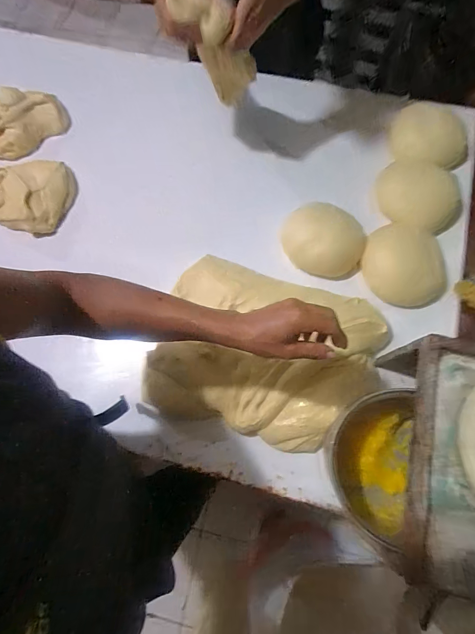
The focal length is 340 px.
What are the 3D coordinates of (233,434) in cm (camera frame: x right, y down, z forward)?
(-0.7, 23.1, 67.5)

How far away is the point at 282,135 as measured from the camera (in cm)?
87.1

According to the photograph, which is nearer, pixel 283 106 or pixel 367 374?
pixel 367 374

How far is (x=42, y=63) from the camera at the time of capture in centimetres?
99.7

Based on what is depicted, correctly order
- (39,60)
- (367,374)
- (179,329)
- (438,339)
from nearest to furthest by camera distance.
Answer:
(179,329)
(438,339)
(367,374)
(39,60)

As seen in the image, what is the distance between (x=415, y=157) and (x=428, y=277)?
0.297 m

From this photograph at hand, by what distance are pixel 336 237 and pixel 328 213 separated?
5.5 cm

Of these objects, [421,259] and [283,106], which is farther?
[283,106]

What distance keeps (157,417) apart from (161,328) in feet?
1.003

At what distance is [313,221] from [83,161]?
0.764 metres

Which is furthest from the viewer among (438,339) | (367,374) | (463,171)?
(463,171)

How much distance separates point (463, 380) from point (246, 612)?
0.847 metres

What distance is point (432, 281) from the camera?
0.695m

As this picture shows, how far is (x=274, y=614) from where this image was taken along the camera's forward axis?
2.295 feet

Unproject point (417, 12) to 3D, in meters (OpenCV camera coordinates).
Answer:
(0.522, -0.885, 0.998)

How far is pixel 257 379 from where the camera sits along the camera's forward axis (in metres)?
0.627

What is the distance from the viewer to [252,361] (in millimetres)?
625

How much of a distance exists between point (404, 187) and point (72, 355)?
817 millimetres

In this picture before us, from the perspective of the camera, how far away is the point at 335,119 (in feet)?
2.893

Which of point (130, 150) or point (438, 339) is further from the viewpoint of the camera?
point (130, 150)

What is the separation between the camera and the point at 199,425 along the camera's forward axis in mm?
678

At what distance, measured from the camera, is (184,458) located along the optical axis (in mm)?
659

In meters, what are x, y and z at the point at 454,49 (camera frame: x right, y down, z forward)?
(0.631, -0.776, 0.998)
